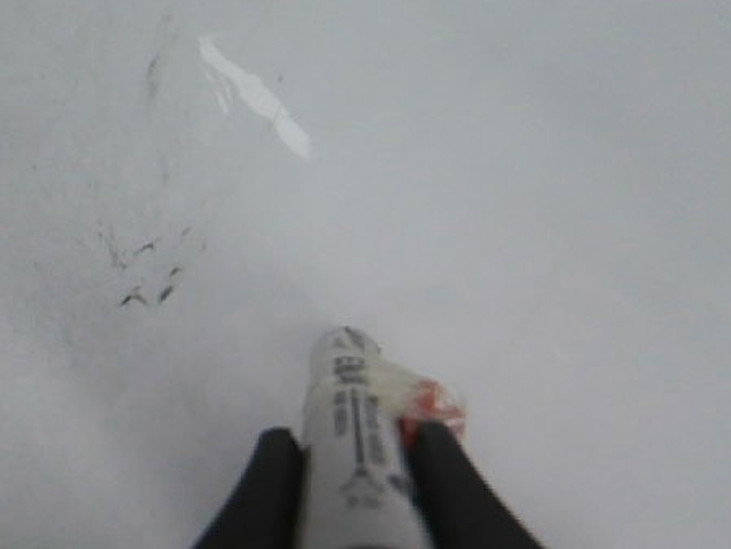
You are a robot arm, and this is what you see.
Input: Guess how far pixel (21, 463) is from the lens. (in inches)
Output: 9.9in.
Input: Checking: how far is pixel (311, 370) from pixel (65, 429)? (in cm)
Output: 9.0cm.
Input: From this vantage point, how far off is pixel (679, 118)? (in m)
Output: 0.181m.
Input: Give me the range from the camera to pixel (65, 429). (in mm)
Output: 244mm.
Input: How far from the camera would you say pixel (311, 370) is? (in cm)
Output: 20.6cm.
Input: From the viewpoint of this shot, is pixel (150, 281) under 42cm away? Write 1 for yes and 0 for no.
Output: 1
